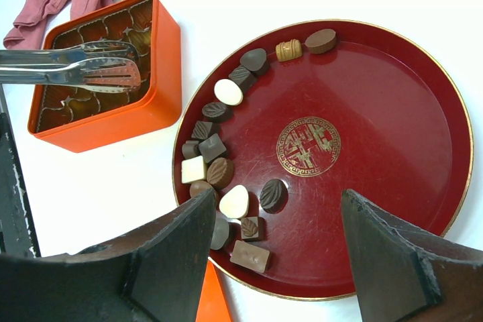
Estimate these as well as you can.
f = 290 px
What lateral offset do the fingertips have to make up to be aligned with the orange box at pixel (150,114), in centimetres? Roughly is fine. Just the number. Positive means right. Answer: -15
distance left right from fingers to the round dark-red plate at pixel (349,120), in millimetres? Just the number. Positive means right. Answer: 76
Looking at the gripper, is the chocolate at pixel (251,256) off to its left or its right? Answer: left
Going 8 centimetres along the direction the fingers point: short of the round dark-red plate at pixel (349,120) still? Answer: yes
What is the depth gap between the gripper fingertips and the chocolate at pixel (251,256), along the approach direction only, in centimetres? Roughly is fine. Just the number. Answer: 2
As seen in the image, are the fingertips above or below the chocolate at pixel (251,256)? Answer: above
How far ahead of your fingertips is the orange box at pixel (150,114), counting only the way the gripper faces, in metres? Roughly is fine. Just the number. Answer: 0.18
